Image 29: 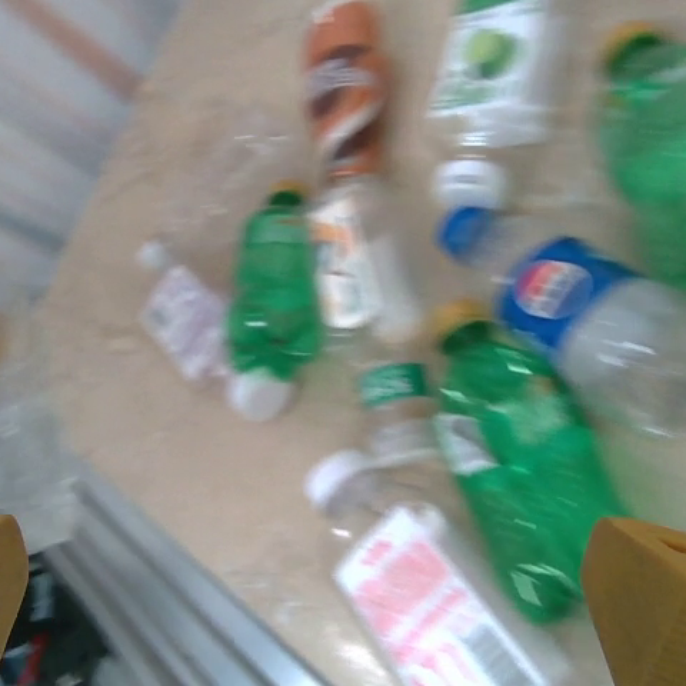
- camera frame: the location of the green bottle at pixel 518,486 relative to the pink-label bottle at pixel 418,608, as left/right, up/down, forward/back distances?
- right 43 mm; up 56 mm; back 5 mm
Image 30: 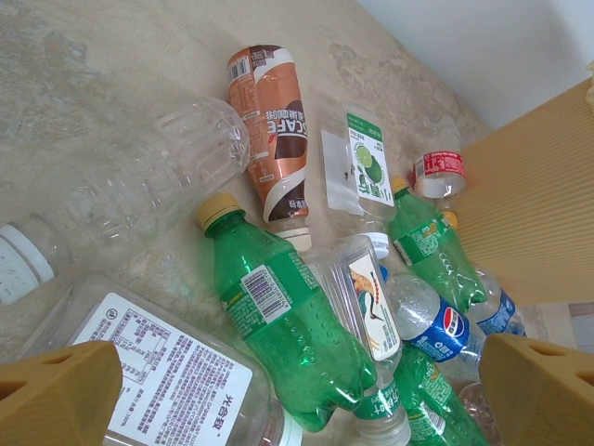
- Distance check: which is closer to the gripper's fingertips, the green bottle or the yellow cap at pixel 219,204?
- the green bottle
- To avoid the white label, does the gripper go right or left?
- left
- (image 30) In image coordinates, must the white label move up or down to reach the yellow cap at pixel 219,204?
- up
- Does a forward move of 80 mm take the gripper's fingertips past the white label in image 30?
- no
